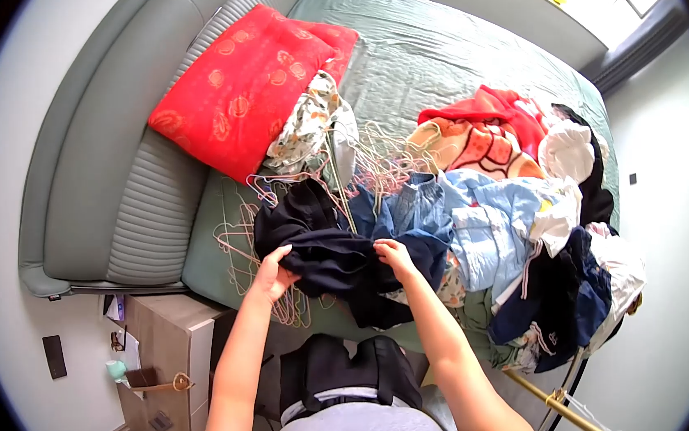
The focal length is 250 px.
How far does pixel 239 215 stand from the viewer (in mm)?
884

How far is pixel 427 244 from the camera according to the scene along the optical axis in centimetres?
71.3

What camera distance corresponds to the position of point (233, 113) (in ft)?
2.254

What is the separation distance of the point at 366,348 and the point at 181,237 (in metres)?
0.708

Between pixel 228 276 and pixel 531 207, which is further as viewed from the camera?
pixel 228 276

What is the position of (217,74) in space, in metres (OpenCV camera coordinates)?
(-0.392, -0.433, 0.618)

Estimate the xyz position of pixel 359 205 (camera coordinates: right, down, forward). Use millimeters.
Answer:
(46, -32, 767)

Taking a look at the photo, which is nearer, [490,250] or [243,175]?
[490,250]

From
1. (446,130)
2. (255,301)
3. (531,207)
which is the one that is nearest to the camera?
(255,301)

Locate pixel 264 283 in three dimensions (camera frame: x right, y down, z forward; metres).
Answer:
(-0.143, 0.121, 0.423)

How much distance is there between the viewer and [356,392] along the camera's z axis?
39.3 centimetres

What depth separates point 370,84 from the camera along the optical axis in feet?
3.079

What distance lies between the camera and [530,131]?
0.754 metres

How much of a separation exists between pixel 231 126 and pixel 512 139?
0.959m

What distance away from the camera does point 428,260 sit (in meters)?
0.707

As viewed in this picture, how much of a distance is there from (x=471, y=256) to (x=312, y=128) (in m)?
0.652

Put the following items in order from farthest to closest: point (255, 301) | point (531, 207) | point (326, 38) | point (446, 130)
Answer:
point (326, 38)
point (446, 130)
point (531, 207)
point (255, 301)

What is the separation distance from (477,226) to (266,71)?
33.31 inches

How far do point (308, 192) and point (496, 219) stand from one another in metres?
0.591

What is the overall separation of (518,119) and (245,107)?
1.016 m

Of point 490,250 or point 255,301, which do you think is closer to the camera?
point 255,301

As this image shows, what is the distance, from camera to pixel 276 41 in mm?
748

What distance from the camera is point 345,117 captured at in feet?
2.825
